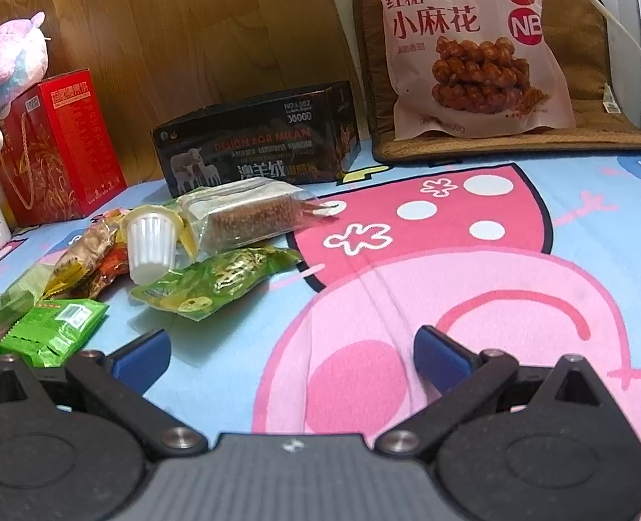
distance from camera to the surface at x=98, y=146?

44.1 cm

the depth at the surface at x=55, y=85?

35.0 cm

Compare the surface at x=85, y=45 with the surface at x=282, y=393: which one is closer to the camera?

The surface at x=282, y=393

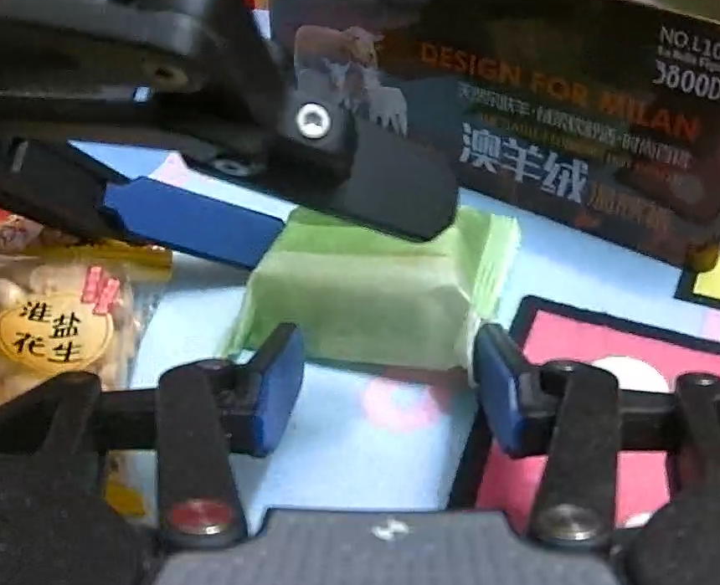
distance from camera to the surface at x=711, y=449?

6.9 cm

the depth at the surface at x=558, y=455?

7.3 cm

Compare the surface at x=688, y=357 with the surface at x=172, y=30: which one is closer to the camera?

The surface at x=172, y=30

